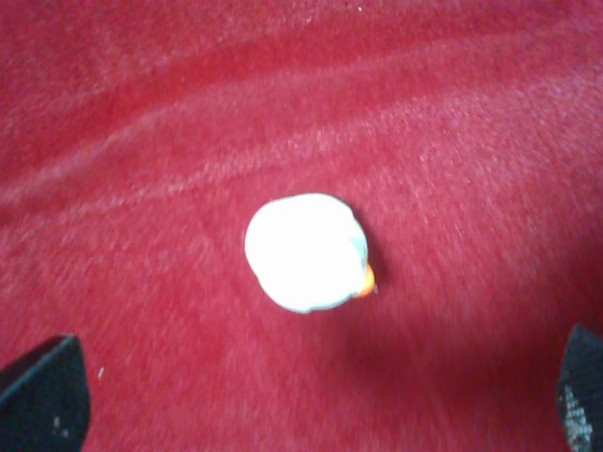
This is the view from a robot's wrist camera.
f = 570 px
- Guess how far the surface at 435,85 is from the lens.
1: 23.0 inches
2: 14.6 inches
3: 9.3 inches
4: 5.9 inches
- 3
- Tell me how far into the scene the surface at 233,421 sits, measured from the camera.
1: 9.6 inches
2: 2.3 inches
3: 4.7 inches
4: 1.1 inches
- 1
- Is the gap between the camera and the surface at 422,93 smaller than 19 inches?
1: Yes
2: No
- 1
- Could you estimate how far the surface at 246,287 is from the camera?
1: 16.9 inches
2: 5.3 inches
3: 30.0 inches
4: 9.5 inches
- 4
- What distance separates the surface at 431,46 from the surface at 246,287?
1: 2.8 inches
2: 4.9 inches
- 2
